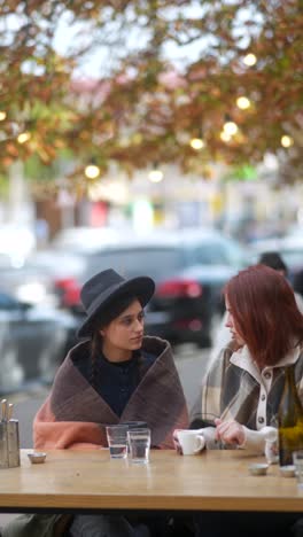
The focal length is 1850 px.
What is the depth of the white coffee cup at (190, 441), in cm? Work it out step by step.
Opposite edges: (177, 441), (205, 441)
Actual size ≈ 9.9 cm
Apparent size = 205 - 177 = 28 px
Distance from the camera = focal length · actual size / apparent size = 1850 · 9.9 / 28 = 654.1 cm
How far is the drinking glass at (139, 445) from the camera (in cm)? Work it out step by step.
Opposite edges: (139, 428), (139, 462)
Actual size ≈ 11.8 cm
Apparent size = 462 - 428 = 34 px
Distance from the camera = focal length · actual size / apparent size = 1850 · 11.8 / 34 = 642.1 cm
